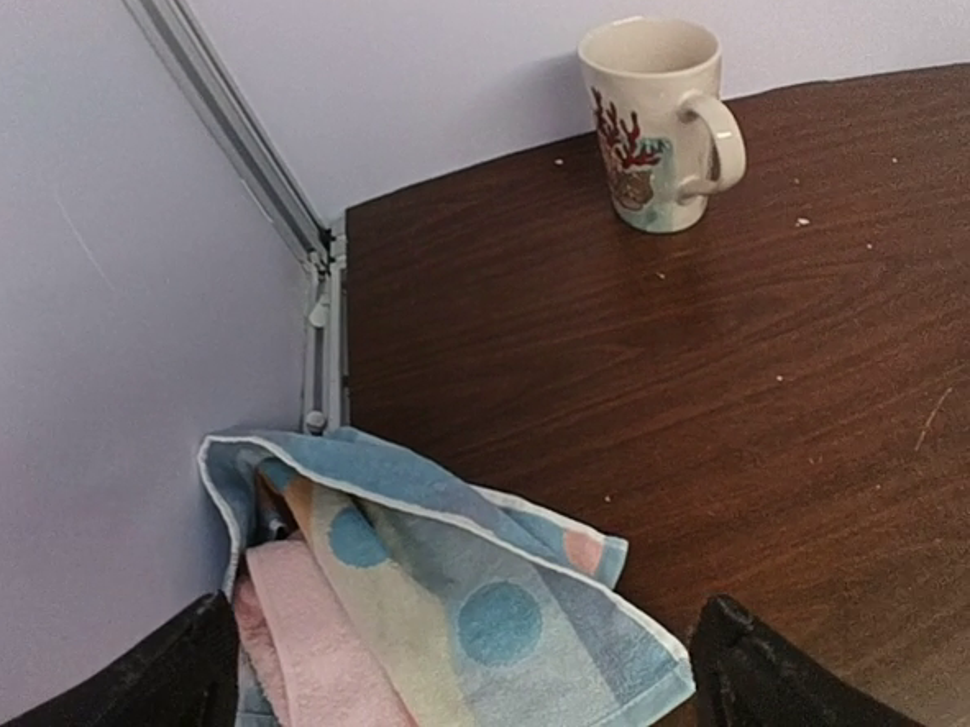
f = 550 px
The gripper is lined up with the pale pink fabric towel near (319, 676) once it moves 7 cm left and 16 cm down.
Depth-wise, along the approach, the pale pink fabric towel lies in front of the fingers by 9 cm.
